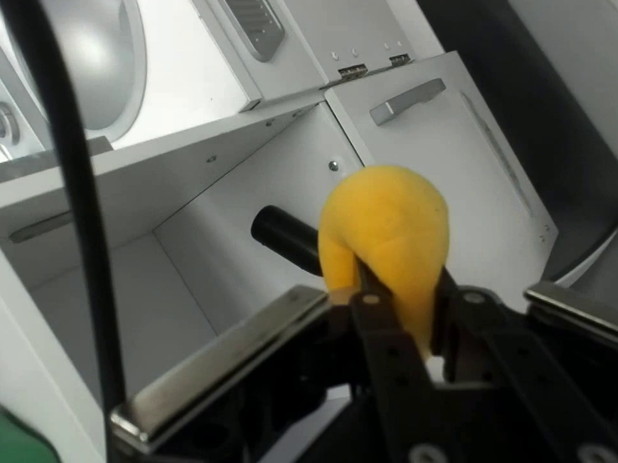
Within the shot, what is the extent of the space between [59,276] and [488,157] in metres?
0.44

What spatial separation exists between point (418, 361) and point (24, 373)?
0.16 m

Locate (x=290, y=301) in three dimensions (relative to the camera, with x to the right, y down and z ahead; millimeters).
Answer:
(-5, 19, 128)

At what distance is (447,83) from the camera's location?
483 mm

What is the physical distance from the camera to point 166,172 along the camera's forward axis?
284 mm

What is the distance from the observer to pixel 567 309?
120mm

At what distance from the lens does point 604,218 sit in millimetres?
567

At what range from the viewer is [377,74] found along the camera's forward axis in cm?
39.2

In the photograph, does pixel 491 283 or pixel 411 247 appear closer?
pixel 411 247

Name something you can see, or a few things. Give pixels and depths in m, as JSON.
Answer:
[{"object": "bottle", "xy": [287, 238], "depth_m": 0.387}]

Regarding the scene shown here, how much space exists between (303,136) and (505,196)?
0.818 feet

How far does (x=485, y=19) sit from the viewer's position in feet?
1.84

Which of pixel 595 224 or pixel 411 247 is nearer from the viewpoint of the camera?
pixel 411 247

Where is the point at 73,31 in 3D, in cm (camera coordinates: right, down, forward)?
(-17.9, -15.3, 36.2)

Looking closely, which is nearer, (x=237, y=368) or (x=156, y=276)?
(x=237, y=368)

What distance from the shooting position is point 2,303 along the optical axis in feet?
0.55

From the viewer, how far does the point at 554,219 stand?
0.59 m

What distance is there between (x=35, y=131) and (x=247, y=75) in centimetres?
22.6
